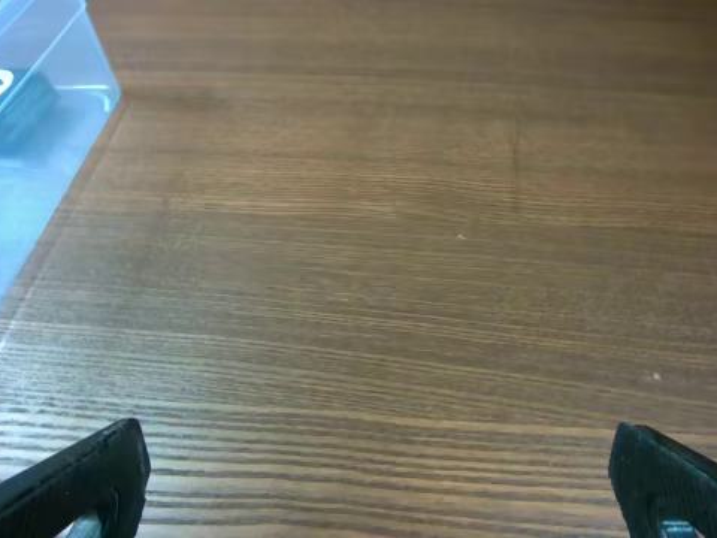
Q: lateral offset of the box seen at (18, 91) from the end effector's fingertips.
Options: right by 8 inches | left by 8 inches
left by 8 inches
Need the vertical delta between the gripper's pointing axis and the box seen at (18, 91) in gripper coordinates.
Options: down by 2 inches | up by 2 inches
up by 2 inches
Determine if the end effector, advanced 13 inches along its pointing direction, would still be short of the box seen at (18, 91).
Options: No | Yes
No
